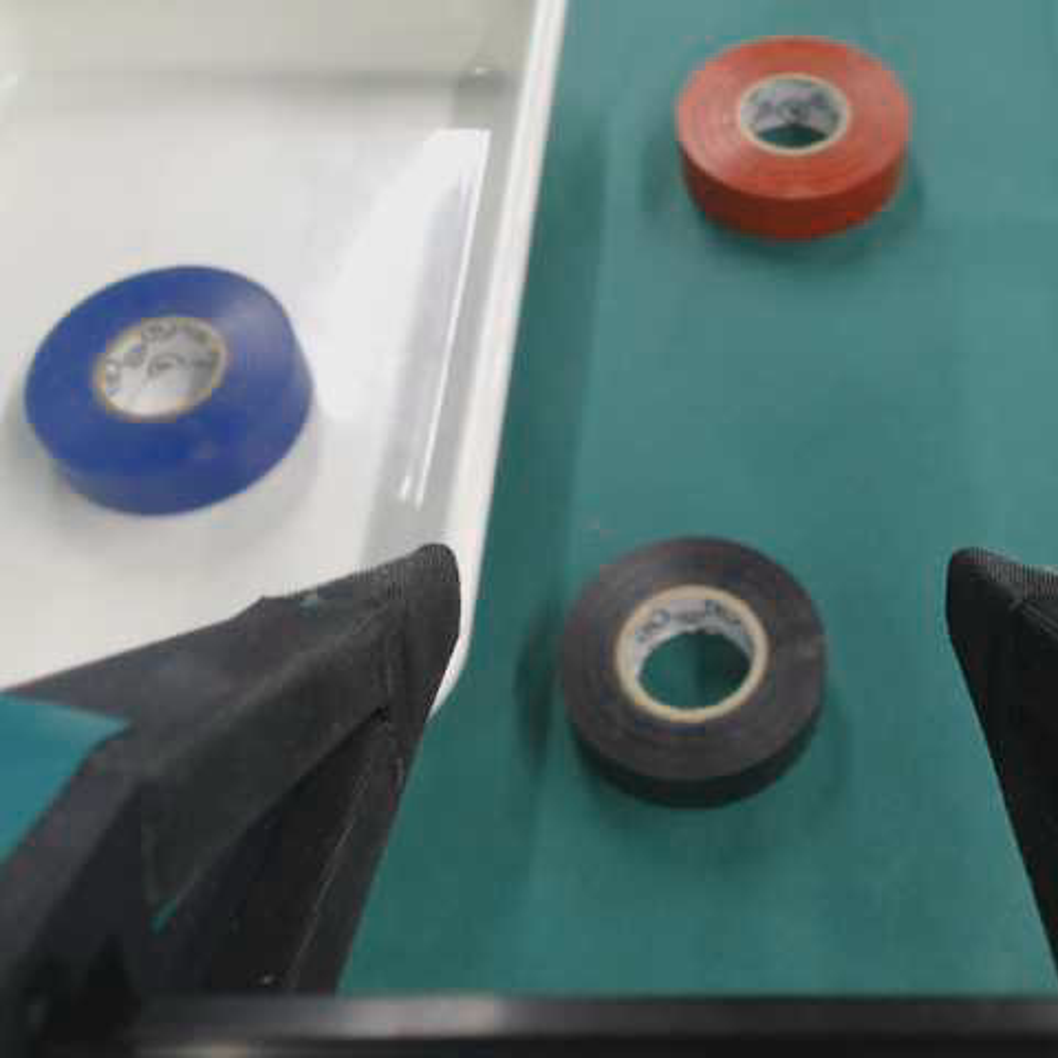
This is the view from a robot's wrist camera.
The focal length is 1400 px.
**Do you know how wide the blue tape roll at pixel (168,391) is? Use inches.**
2.9 in

